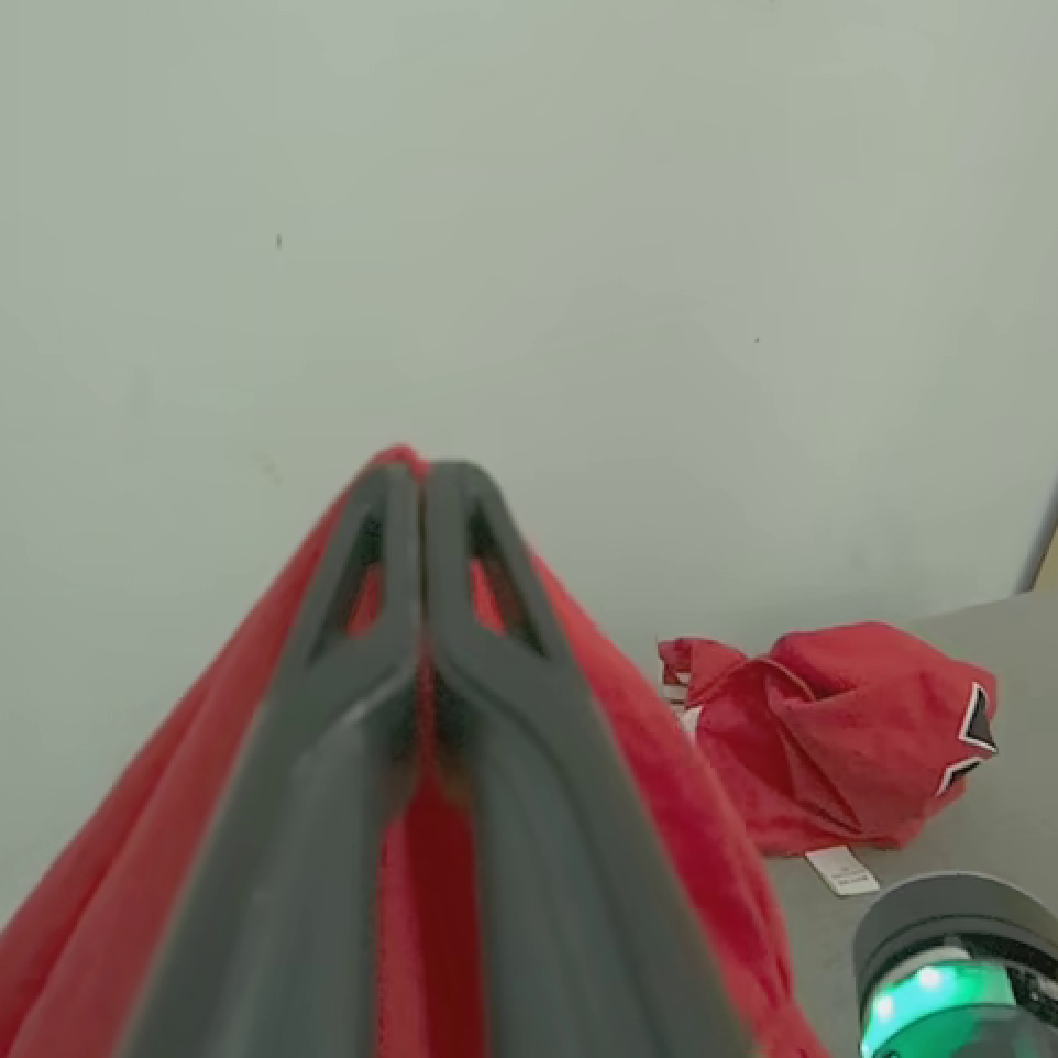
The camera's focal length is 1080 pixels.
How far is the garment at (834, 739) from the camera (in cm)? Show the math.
Real size ≈ 11.9 cm
Opposite edges: (824, 629), (844, 848)
Size in pixels = sqrt((844 - 824)^2 + (848 - 629)^2) = 220 px
Distance from the camera = focal length * real size / size in pixels = 1080 * 11.9 / 220 = 58.4 cm
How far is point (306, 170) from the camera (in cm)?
71.8
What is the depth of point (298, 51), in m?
0.688
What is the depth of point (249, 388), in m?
0.747
